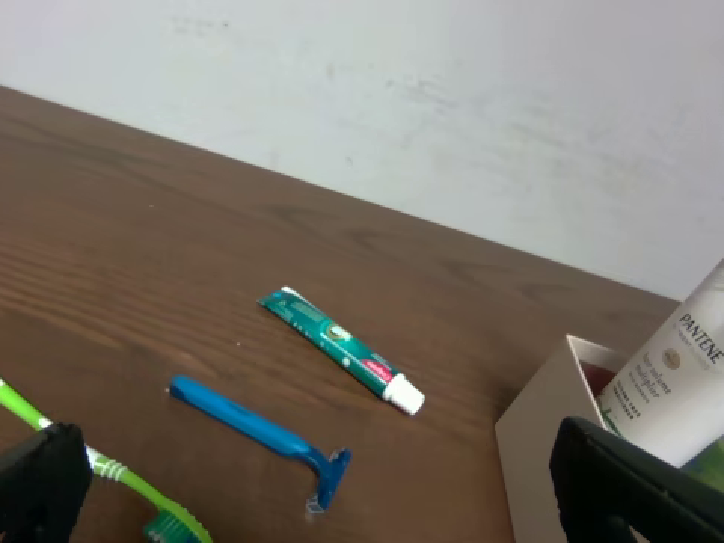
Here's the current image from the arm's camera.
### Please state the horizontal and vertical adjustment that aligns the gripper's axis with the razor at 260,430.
Left: 2.8 centimetres, down: 13.3 centimetres

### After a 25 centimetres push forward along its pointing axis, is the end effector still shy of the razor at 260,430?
No

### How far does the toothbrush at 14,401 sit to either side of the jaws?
Left: 15.8 centimetres

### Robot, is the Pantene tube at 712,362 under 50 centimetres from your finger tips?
Yes

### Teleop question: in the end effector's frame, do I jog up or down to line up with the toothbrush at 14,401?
Down

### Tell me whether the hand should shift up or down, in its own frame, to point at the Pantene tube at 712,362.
Down

